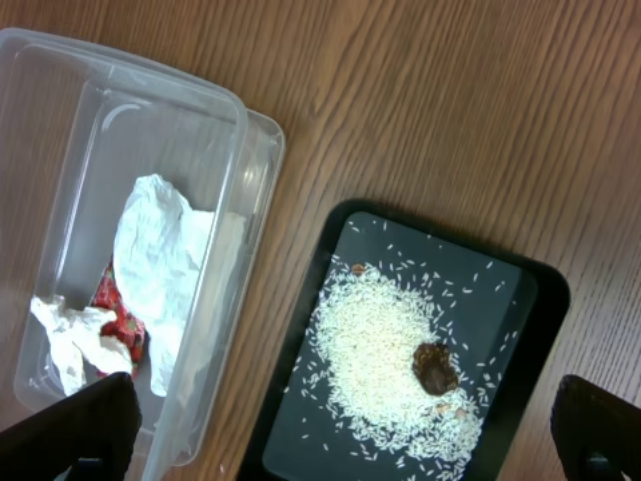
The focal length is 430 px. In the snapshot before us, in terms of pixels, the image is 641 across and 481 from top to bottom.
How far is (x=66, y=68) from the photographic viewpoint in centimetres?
34.7

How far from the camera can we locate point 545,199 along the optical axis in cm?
33.8

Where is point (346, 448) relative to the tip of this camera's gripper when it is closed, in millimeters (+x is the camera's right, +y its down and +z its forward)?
(18, 149, 286)

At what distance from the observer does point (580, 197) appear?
0.334 metres

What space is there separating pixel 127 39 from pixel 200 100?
13.0 cm

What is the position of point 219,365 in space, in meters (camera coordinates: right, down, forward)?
(-0.090, 0.112, 0.394)

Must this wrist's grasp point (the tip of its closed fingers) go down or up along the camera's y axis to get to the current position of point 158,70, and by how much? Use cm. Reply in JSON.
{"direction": "up", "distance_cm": 14.5}

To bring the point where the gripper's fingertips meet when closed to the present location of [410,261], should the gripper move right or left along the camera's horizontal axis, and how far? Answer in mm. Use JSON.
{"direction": "right", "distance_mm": 71}

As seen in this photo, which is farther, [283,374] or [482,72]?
[283,374]

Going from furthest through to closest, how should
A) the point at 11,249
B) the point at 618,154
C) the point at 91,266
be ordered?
the point at 91,266 → the point at 11,249 → the point at 618,154

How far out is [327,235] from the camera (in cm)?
36.9

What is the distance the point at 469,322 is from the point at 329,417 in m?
0.148

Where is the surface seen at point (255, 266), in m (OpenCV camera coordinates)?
(-0.056, 0.023, 0.385)

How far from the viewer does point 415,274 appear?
1.175ft

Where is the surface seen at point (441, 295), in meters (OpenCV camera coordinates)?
(0.101, 0.046, 0.356)

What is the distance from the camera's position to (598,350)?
0.339 metres

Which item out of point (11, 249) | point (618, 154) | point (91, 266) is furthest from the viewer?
point (91, 266)

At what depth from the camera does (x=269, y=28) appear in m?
0.367

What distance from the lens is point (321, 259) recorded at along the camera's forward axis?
0.371 m

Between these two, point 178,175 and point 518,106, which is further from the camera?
point 178,175

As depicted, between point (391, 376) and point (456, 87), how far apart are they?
9.68 inches

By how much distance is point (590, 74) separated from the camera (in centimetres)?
32.6

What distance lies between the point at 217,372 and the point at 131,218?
15.3 centimetres

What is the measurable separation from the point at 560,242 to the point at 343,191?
0.181 meters

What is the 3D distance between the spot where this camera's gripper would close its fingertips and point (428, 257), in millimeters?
275

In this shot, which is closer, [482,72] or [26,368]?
[482,72]
